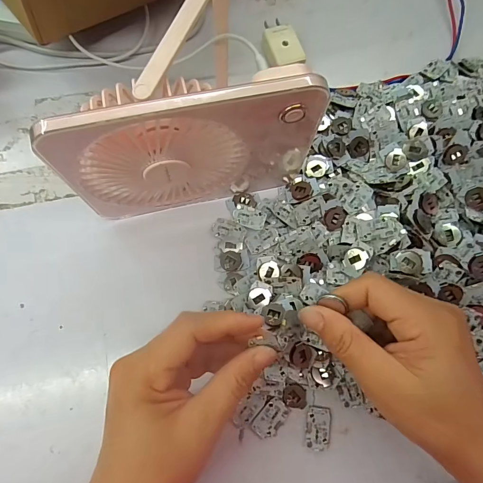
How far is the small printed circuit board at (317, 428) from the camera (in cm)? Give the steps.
Edge pixels: (319, 406), (316, 451)
Actual size ≈ 3.4 cm
Size in pixels = √((319 - 316)² + (451 - 406)²) = 45 px
Focal length ≈ 350 px
Distance = focal length × actual size / size in pixels = 350 × 3.4 / 45 = 26.4 cm
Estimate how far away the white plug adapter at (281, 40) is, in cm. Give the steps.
Edge pixels: (276, 18), (276, 66)
Actual size ≈ 4.9 cm
Size in pixels = 66 - 18 = 48 px
Distance = focal length × actual size / size in pixels = 350 × 4.9 / 48 = 35.7 cm
